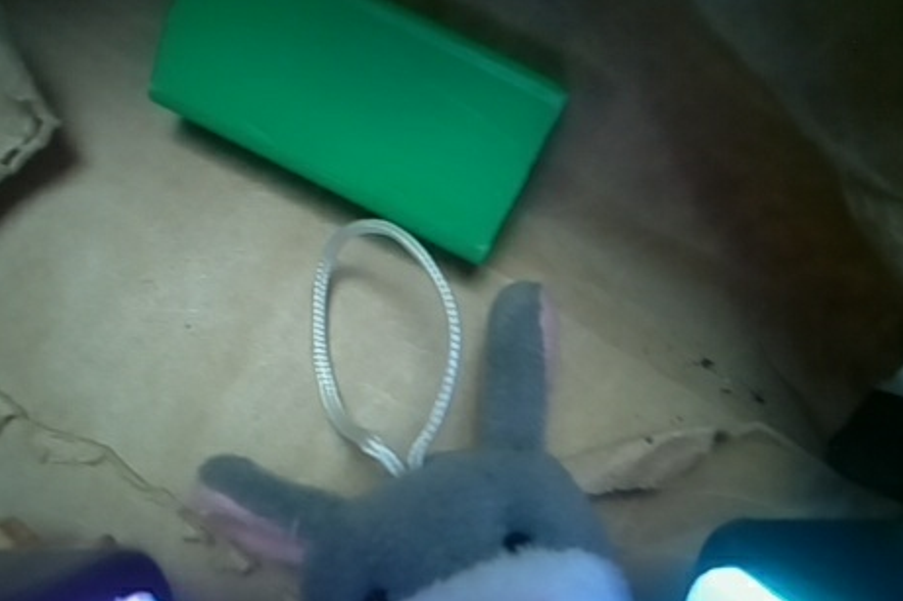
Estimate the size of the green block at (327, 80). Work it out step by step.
Physical size ~ 6.0 cm
Edge pixels: (172, 4), (525, 178)
Size in the image = sqrt((525 - 172)**2 + (178 - 4)**2) = 394 px
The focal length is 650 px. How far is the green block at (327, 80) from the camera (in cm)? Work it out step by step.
Distance from the camera = focal length * physical size / size in the image = 650 * 6.0 / 394 = 9.9 cm
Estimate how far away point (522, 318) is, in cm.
9.4
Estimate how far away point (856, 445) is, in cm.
10.3
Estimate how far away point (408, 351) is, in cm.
10.9
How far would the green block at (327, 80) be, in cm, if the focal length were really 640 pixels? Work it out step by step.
Distance from the camera = focal length * physical size / size in the image = 640 * 6.0 / 394 = 9.7 cm
